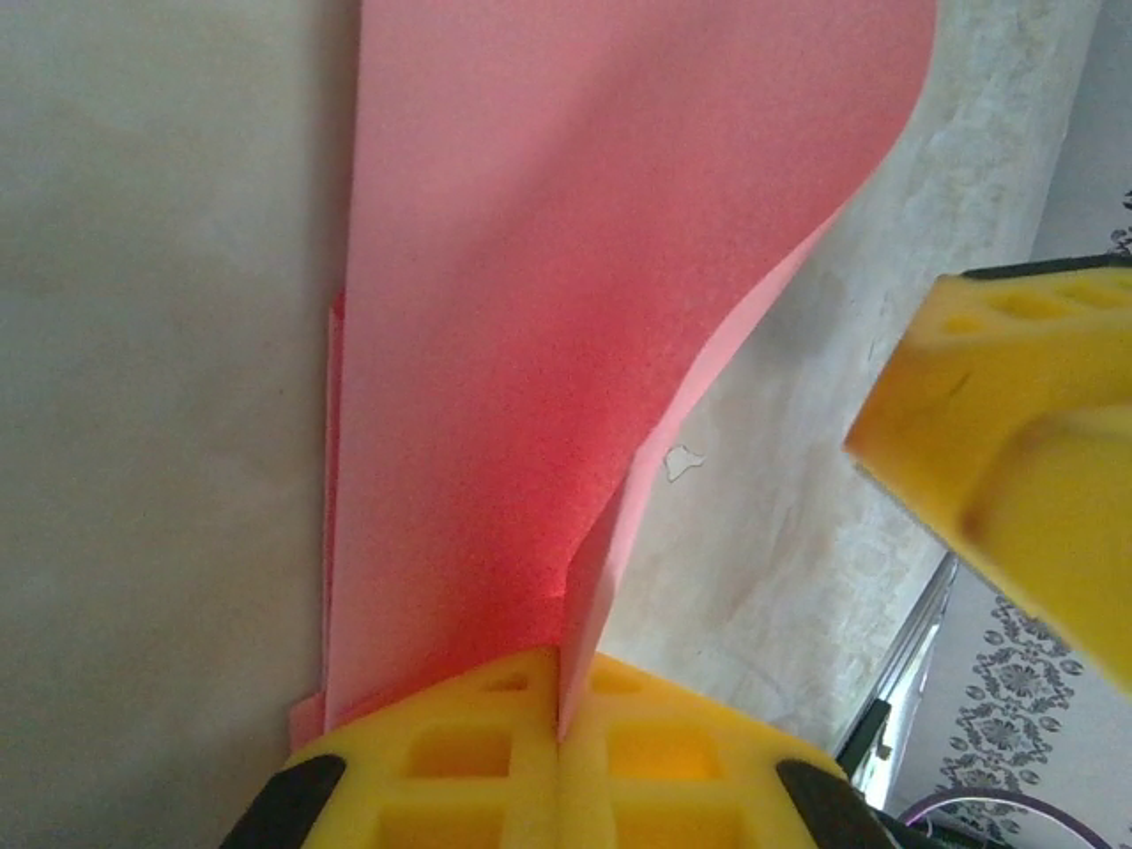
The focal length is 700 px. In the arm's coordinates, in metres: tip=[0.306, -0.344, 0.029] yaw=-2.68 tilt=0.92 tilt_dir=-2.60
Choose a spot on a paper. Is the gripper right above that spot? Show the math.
Paper: pixel (566, 266)
Where the gripper would land: (515, 659)
Error right in the image ≈ 0.013 m
Error up in the image ≈ 0.054 m
Image right, in the arm's axes = (cos(yaw), sin(yaw)) = (cos(-2.68), sin(-2.68)) = (-0.895, -0.445)
Image up, in the arm's axes = (-sin(yaw), cos(yaw)) = (0.445, -0.895)
Move = error right × image right + error up × image up = 0.013 × (-0.895, -0.445) + 0.054 × (0.445, -0.895) = (0.012, -0.054) m
New position = tip + move = (0.306, -0.344) + (0.012, -0.054) = (0.318, -0.398) m
Length of the move = √(0.012² + (-0.054)²) = 0.055 m
Lined up (within 0.02 m)? 0.055 ≥ 0.02, so no
